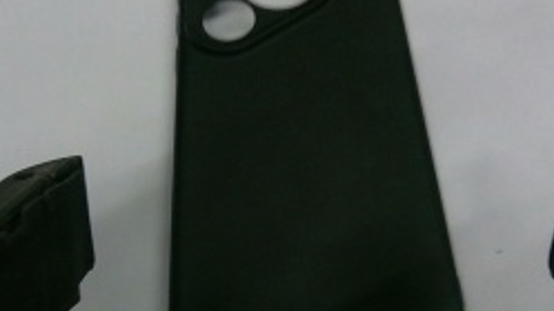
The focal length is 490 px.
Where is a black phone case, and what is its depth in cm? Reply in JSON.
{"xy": [317, 298], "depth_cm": 12.4}
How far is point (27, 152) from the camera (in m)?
0.154
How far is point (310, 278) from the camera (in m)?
0.126
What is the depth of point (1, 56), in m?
0.169
